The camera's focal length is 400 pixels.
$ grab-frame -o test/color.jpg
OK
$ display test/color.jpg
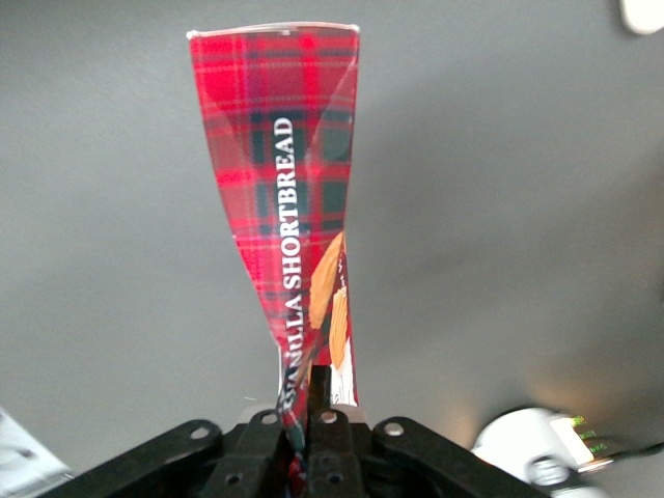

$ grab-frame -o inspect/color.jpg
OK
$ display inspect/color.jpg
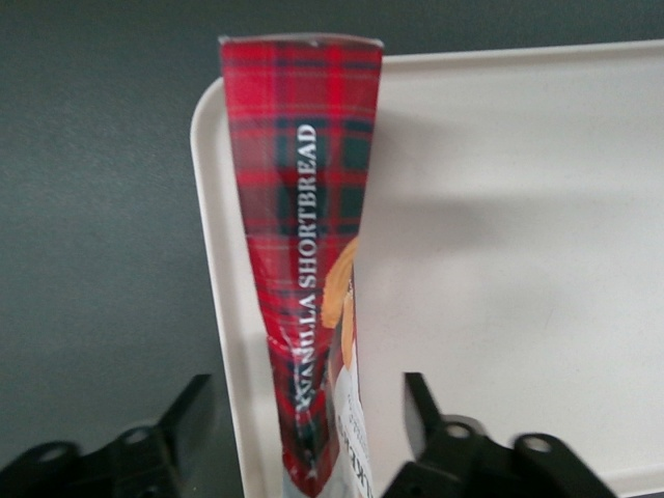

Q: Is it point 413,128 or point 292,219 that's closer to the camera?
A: point 292,219
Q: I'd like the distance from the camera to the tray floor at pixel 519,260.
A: 23 cm
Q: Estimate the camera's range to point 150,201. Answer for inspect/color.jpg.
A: 20 cm
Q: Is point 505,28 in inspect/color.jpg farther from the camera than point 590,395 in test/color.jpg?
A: no
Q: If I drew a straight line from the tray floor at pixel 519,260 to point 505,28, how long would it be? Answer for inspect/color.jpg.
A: 12 cm
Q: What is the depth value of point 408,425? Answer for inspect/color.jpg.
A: 13 cm
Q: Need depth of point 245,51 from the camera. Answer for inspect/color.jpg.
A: 9 cm
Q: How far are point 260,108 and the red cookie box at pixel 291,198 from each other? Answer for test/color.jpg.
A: 2 cm
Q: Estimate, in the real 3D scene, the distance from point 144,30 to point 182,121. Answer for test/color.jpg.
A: 9 cm
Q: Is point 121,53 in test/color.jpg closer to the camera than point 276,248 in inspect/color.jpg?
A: no
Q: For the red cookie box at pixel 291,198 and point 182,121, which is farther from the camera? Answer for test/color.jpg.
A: point 182,121
